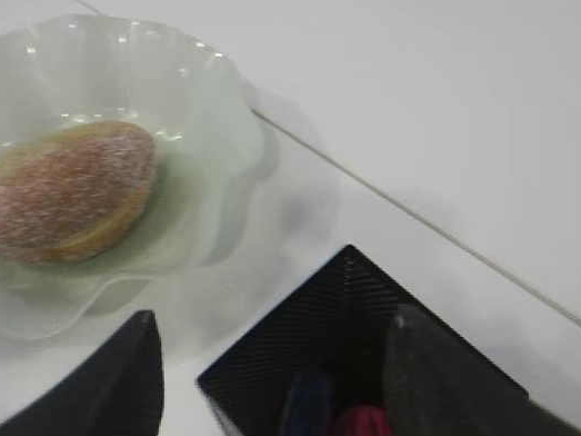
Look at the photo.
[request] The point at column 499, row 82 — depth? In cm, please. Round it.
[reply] Looks like 39 cm.
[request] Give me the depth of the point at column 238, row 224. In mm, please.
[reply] About 325 mm.
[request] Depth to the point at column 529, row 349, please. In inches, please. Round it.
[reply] 11 in.
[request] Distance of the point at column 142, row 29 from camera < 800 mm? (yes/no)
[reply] Yes
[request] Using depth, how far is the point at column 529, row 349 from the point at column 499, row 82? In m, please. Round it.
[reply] roughly 0.19 m
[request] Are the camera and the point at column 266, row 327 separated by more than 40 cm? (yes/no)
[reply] No
